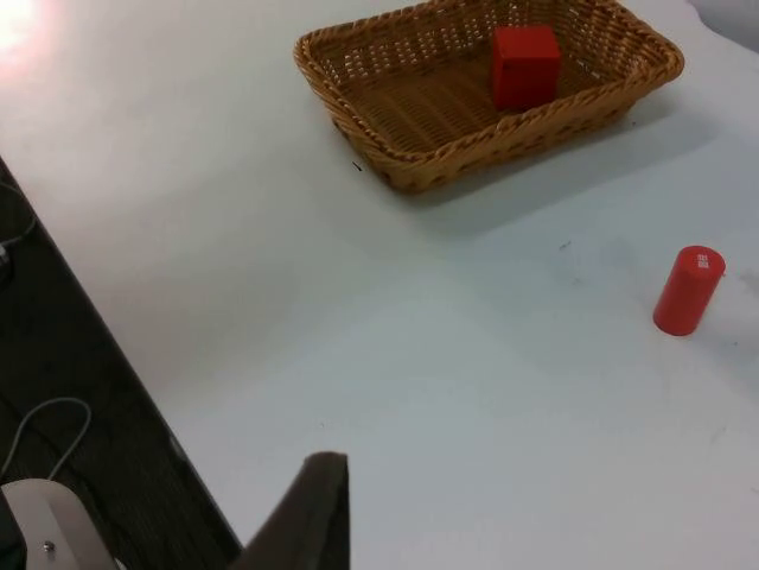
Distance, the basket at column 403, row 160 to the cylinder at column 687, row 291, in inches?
8.3in
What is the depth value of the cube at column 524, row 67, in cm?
Roughly 59.5cm.
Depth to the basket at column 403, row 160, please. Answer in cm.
Around 52.2cm.
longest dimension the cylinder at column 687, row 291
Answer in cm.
Probably 6.4cm.
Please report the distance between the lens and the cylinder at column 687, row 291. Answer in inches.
18.0in or so.
